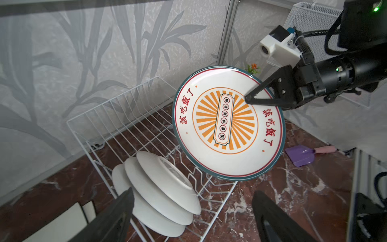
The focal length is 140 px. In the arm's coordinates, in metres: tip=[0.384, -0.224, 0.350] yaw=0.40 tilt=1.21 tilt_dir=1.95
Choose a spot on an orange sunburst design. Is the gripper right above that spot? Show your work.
Orange sunburst design: at (228, 125)
Spot straight below the gripper: (183, 233)
Error right in the image ~ 0.074 m
Error up in the image ~ 0.136 m
Image right, in the arm's axes = (cos(yaw), sin(yaw)) = (cos(0.40), sin(0.40)) = (0.921, 0.389)
Image up, in the arm's axes = (-sin(yaw), cos(yaw)) = (-0.389, 0.921)
Move = error right * image right + error up * image up = 0.074 * (0.921, 0.389) + 0.136 * (-0.389, 0.921) = (0.015, 0.154) m
New position = tip + move = (0.384, -0.224) + (0.015, 0.154) = (0.399, -0.070) m
Length of the move = sqrt(0.015**2 + 0.154**2) = 0.155 m
Lined up (within 0.02 m)? 0.155 >= 0.02, so no
